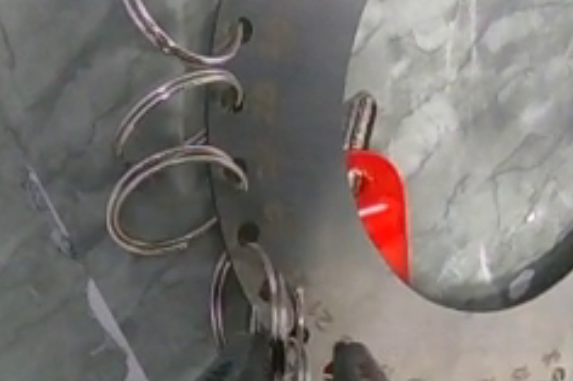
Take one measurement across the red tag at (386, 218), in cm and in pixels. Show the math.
Real size ~ 2.7 cm
Edges: (369, 151), (402, 278)
Size in the image = sqrt((402 - 369)**2 + (278 - 151)**2) = 131 px
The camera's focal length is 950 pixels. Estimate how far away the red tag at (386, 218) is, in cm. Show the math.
Depth = focal length * real size / size in the image = 950 * 2.7 / 131 = 19.6 cm
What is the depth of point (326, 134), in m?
0.171
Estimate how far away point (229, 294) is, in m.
0.172
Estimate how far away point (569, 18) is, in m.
0.204
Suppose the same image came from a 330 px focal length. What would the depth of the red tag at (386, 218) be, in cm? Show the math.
Depth = focal length * real size / size in the image = 330 * 2.7 / 131 = 6.8 cm
